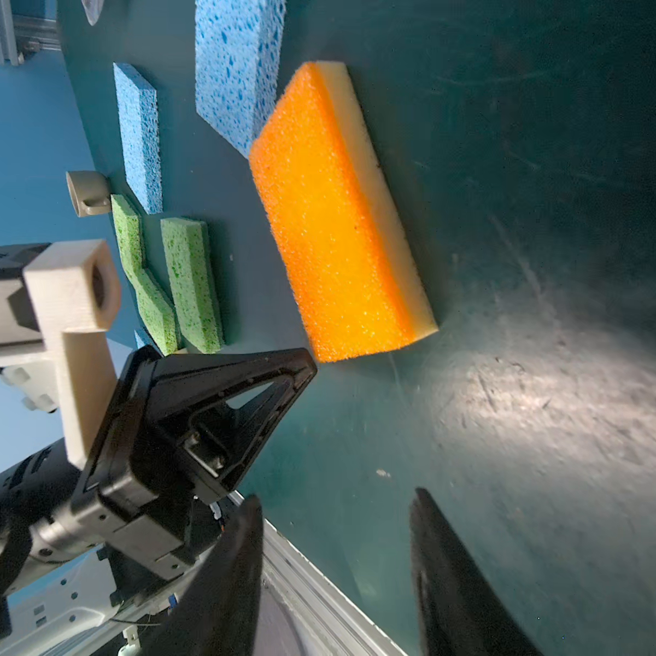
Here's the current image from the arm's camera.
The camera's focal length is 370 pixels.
For alignment with the green sponge located at 185,235, the direction of travel is left.
Comparing the orange sponge located at 327,201 with the blue sponge located at 138,99, the fingertips are nearer to the orange sponge.
Along where the gripper points, the separation between its tips and the green sponge located at 185,235 is 245 mm.
